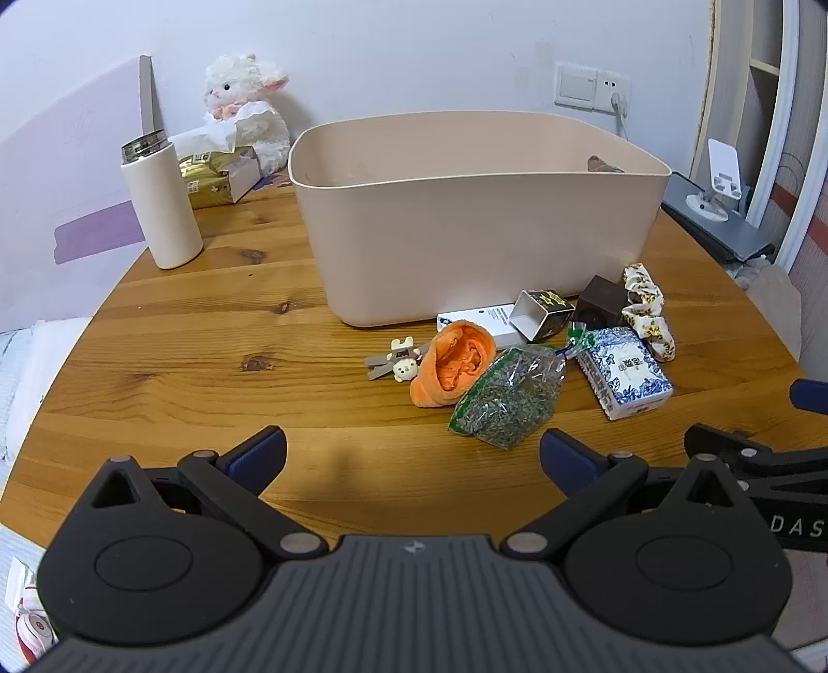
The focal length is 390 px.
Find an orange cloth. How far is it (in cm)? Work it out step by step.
Location: (461, 351)
Edge pixels: (416, 405), (481, 327)
Size in the image = √((481 - 416)² + (405 - 327)²) = 102 px
Physical size ≈ 6.0 cm
Distance from the camera = focal length · physical size / size in the image = 390 · 6.0 / 102 = 22.9 cm
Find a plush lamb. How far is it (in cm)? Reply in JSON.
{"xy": [239, 83], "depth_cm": 47.5}
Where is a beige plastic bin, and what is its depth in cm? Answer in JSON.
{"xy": [429, 214], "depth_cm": 21.4}
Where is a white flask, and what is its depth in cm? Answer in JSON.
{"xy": [153, 178], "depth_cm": 30.2}
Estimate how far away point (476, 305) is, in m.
0.277
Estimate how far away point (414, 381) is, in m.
0.230
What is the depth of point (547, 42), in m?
0.532
